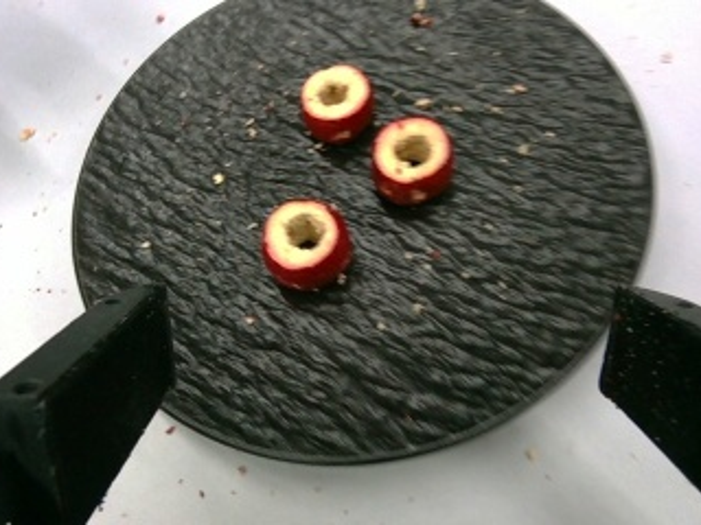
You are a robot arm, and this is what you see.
is the plate at (x=491, y=329) further away than 0.11 m from cam
=> Yes.
Quick one: depth of the surface at (x=220, y=171)?
=> 0.195 m.
Does the camera see the surface at (x=428, y=469) from a shorter distance than the surface at (x=636, y=390)?
=> No.
Estimate the camera's range to the surface at (x=415, y=355).
=> 0.150 m.
Report the point-to-point distance between the plate at (x=491, y=329) and the surface at (x=636, y=390).
=> 0.065 m.
Checking: how far is the surface at (x=511, y=62) from my camera right now?
=> 0.189 m.
Would you say the surface at (x=553, y=311) sits under 0.068 m away from the camera?
=> No.
